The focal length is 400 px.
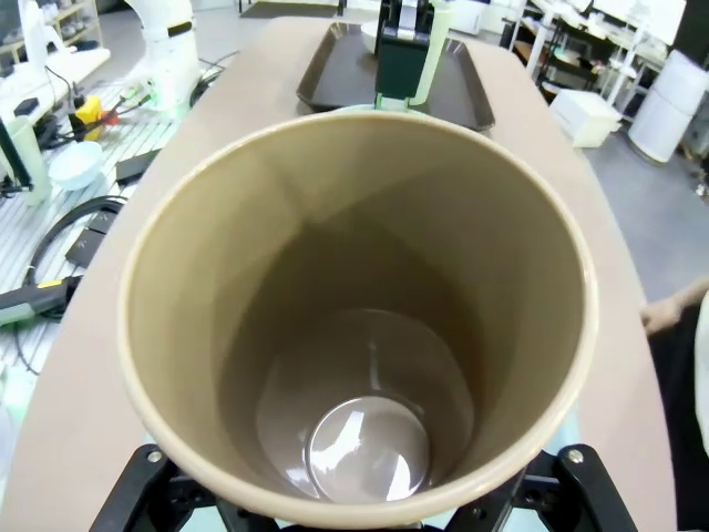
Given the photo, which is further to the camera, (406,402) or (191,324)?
(406,402)

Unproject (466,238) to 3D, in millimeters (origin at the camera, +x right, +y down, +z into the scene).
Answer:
(34, -12, 126)

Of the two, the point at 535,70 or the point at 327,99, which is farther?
the point at 535,70

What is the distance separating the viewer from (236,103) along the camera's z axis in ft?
1.762

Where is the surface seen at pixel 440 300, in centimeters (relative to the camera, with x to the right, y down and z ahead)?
(3.1, 1.0, 15.2)

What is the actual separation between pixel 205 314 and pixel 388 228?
0.224ft

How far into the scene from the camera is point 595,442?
0.924ft

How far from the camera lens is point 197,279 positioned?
0.362ft

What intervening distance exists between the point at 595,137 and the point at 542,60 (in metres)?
0.772

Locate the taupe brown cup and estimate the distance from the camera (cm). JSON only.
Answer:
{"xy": [355, 333], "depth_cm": 17.1}

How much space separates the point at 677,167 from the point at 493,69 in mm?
2820

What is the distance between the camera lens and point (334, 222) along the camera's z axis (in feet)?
0.455

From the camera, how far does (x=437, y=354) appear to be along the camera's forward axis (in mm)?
164

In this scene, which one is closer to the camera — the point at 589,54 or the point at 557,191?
the point at 557,191

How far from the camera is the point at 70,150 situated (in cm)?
59.7

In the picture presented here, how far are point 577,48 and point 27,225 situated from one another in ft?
10.359

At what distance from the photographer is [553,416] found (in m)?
0.060

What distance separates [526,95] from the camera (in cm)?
64.8
